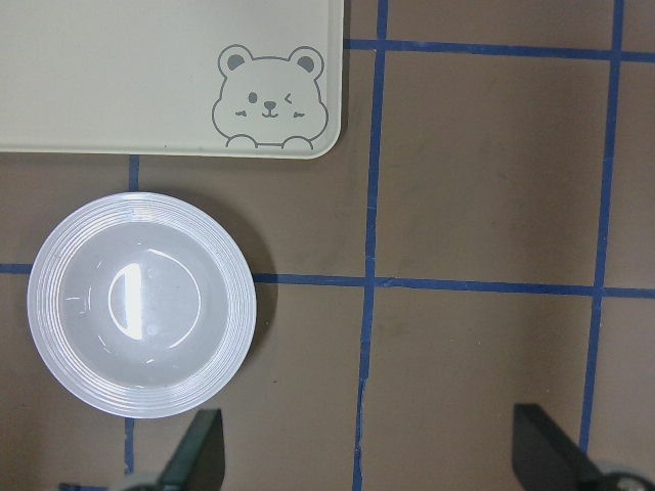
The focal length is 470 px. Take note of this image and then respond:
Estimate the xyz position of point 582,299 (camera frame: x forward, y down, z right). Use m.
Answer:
(0.496, 0.060, 0.262)

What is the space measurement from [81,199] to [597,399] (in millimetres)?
581

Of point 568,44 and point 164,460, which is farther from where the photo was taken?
point 164,460

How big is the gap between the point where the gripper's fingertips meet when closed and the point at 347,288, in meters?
0.334

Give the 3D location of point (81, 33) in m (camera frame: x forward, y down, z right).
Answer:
(0.471, -0.209, -0.252)

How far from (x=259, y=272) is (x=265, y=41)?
0.233 meters

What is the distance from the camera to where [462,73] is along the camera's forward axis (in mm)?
477

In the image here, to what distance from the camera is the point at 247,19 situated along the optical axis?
1.543 feet

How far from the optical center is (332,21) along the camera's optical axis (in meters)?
0.471

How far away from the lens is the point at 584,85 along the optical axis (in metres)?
0.479

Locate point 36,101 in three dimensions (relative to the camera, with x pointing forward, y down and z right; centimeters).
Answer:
(47.6, -14.2, -30.0)

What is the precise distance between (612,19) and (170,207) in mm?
478

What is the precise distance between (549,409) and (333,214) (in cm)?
31.1

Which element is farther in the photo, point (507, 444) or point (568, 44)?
point (507, 444)

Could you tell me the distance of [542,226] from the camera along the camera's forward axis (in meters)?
0.490

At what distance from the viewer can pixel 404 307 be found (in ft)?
1.626

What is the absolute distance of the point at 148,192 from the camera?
0.454 meters

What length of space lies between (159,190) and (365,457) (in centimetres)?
35.6

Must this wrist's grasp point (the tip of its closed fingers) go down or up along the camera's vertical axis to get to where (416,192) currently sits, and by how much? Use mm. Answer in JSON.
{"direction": "up", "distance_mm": 111}

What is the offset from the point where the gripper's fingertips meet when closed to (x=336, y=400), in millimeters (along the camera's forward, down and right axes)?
(343, 108, -8)

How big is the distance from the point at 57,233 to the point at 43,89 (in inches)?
5.91

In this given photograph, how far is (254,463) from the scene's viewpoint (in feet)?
1.664

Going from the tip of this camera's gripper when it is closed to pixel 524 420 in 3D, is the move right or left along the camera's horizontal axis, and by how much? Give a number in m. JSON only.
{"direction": "right", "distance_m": 0.045}

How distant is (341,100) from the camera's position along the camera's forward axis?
0.478 meters
